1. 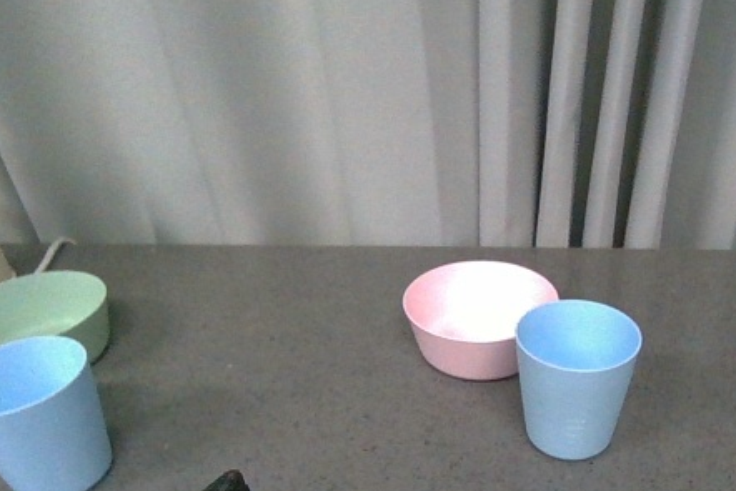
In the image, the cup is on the right.
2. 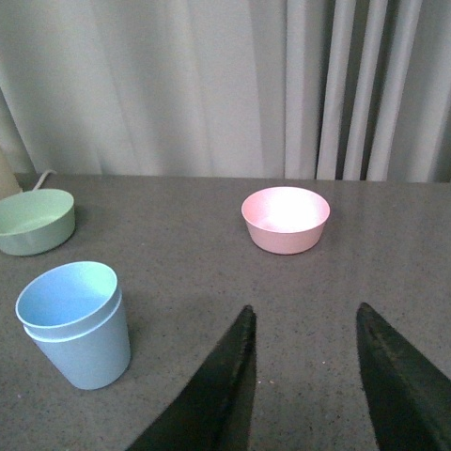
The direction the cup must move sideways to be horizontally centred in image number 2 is right.
